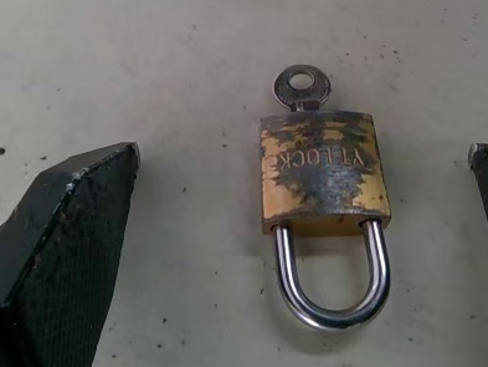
To fit around the brass padlock, the fingers should spread 2.3 cm.
The brass padlock appears at a camera distance of 9.0 cm.
